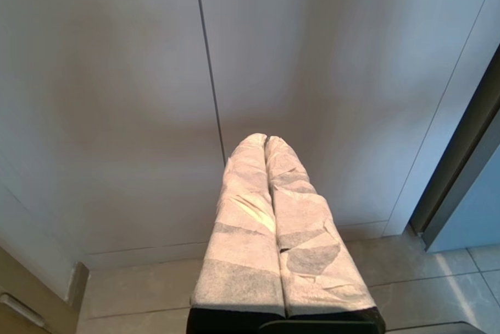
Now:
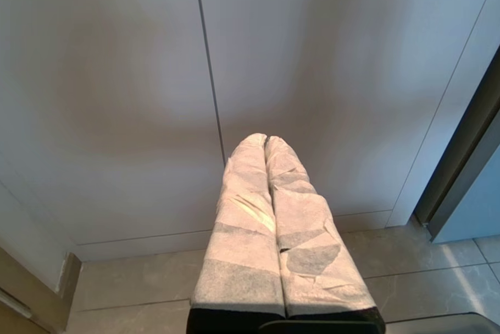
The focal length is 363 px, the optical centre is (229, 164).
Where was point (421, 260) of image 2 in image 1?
[416, 269]
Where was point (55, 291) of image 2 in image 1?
[65, 299]
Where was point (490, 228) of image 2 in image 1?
[482, 238]
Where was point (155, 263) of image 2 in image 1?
[159, 271]
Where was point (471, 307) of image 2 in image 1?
[463, 315]
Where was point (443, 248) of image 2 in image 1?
[437, 257]
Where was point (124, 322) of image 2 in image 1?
[130, 329]
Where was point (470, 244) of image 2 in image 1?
[463, 253]
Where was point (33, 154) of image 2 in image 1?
[46, 172]
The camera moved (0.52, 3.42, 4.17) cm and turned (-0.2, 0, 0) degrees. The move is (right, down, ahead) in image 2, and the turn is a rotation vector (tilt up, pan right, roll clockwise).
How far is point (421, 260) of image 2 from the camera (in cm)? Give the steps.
Same point in image 1: (416, 269)
Lens distortion: small
With the camera's turn undone = (416, 269) rotated by (0.2, 0, 0) degrees = (416, 268)
Shift in y = 268 − 260 = 8 px, too small to triangulate
Depth by eye ≈ 105.2 cm
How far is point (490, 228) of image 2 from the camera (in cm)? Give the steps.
Same point in image 1: (482, 238)
Lens distortion: small
With the camera's turn undone = (482, 238) rotated by (0.2, 0, 0) degrees = (482, 237)
Shift in y = 237 − 228 = 9 px, too small to triangulate
Depth by eye ≈ 102.2 cm
